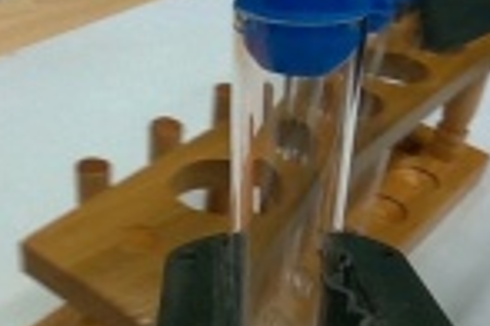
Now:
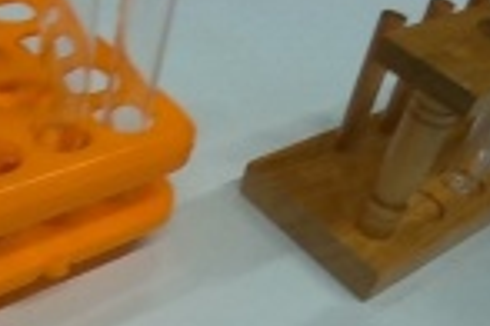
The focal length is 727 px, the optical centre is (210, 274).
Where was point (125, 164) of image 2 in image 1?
out of view
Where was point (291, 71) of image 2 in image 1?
[58, 199]
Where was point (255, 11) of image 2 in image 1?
[18, 125]
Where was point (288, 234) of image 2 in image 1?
out of view
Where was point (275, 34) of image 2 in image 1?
[41, 152]
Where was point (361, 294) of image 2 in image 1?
out of view
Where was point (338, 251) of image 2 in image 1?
out of view
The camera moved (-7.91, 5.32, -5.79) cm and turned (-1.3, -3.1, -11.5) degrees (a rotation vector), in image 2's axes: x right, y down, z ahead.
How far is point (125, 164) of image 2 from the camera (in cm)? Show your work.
In image 1: out of view, so can't triangulate
Depth by eye: about 20.9 cm
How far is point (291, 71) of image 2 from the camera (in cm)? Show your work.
In image 1: (58, 199)
Lens distortion: small
Without the rotation = (58, 199) rotated by (1.3, 3.1, 11.5) degrees = (117, 158)
Parallax in x = 117 - 291 = -174 px
Pixels from centre = 117 - 210 = -93 px
Depth = (focal length * move right - pixels from centre * move ahead) / parallax = (727 * (-7.91) - (-93) * (-5.79)) / (-174) = (-5750.57 - 538.47) / (-174) = -6289.04 / (-174) = 36.1 cm
